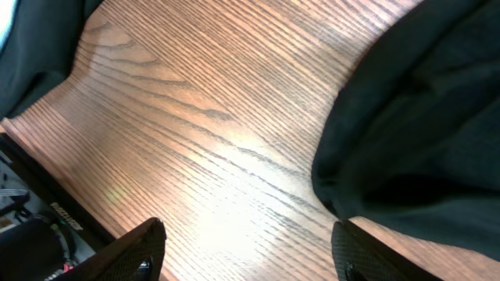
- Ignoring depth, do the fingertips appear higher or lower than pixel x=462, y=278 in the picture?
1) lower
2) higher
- 2
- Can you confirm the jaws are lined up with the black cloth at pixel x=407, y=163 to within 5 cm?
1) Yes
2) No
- 2
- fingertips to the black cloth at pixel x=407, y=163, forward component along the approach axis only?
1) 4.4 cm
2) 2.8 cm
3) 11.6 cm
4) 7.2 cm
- 4
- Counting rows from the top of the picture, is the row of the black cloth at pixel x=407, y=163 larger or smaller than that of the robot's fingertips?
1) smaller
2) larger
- 1
